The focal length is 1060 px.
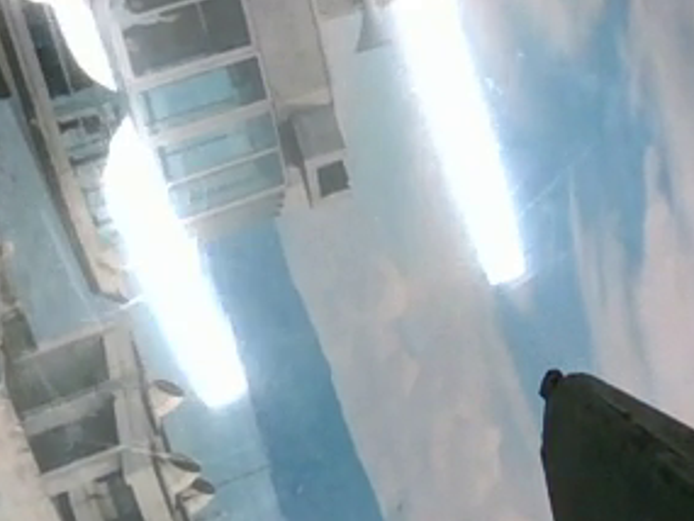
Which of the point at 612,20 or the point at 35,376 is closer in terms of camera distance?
the point at 35,376

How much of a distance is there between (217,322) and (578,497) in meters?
0.190

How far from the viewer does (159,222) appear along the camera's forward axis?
11.67 inches

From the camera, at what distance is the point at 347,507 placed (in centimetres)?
34.7

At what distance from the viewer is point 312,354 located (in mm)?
326

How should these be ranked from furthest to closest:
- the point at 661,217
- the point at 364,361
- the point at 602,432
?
the point at 661,217 → the point at 364,361 → the point at 602,432

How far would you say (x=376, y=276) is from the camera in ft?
1.076

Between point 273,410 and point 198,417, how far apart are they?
0.079 ft

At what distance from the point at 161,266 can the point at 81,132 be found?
0.045 meters

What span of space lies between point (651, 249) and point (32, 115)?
210mm

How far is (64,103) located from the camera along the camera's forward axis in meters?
0.277

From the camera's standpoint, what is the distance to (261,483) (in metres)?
0.332

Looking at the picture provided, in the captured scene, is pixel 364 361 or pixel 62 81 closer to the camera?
pixel 62 81

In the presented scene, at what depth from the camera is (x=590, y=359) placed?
368 millimetres

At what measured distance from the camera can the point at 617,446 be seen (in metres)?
0.120

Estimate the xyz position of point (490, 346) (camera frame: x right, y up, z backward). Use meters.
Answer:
(0.046, -0.028, -0.351)

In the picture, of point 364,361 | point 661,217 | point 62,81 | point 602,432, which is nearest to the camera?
point 602,432

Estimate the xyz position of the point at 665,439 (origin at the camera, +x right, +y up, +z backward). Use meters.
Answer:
(0.033, -0.018, -0.112)

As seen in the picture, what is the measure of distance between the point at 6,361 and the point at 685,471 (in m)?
0.225

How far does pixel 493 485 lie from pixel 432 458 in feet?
0.090

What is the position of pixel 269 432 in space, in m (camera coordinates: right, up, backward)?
(-0.025, -0.053, -0.328)

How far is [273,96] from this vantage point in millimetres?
300

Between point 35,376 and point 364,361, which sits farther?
point 364,361
